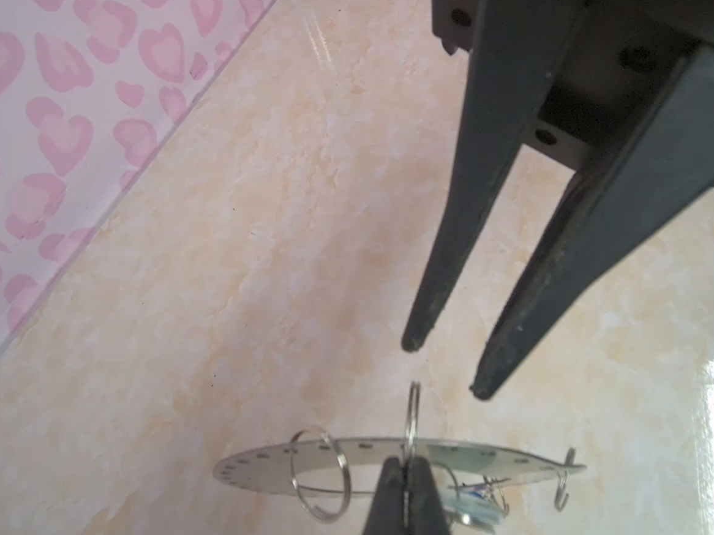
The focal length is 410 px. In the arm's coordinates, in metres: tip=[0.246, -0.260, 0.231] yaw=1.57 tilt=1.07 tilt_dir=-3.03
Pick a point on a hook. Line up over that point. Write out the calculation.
Hook: pixel (559, 497)
Spot straight below the gripper: (474, 517)
Error right in the image ≈ 0.057 m
Error up in the image ≈ 0.010 m
Image right, in the arm's axes = (cos(yaw), sin(yaw)) = (cos(1.57), sin(1.57)) = (0.001, 1.000)
Image up, in the arm's axes = (-sin(yaw), cos(yaw)) = (-1.000, 0.001)
Move = error right · image right + error up · image up = 0.057 · (0.001, 1.000) + 0.010 · (-1.000, 0.001) = (-0.010, 0.057) m
New position = tip + move = (0.246, -0.260) + (-0.010, 0.057) = (0.236, -0.203) m
Distance to move = √((-0.010)² + 0.057²) = 0.058 m
Lined up already (within 0.02 m)? 0.058 ≥ 0.02, so no
